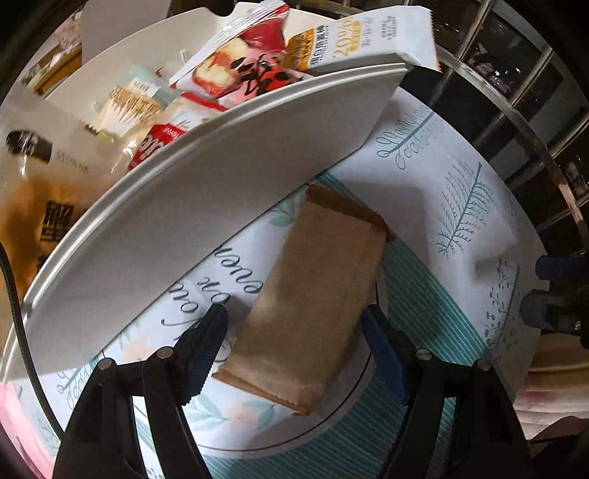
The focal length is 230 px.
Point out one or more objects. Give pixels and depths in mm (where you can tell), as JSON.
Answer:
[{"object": "tan paper snack packet", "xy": [316, 295], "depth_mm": 122}, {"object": "white bin", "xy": [206, 192]}]

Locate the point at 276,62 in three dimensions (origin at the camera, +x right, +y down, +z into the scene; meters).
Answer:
(-0.009, -0.097, 0.088)

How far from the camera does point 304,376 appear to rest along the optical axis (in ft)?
0.353

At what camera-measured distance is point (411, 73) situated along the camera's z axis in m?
0.288

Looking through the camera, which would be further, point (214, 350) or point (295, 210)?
point (295, 210)

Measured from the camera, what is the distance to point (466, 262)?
14.4 cm

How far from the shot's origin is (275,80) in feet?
0.303

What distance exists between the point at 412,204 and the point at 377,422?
0.157 meters

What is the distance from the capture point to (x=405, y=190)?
6.23 inches

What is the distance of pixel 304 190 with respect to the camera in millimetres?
148

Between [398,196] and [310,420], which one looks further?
[398,196]

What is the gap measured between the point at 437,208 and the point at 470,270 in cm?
5.8

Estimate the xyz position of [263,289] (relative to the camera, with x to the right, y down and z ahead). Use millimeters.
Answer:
(-16, 22, 123)

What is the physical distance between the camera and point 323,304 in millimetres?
120

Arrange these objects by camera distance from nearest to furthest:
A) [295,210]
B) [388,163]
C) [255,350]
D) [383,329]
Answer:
[383,329]
[255,350]
[295,210]
[388,163]

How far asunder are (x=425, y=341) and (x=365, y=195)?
109 mm

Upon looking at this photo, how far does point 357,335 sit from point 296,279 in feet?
0.163

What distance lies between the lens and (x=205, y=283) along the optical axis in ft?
0.408
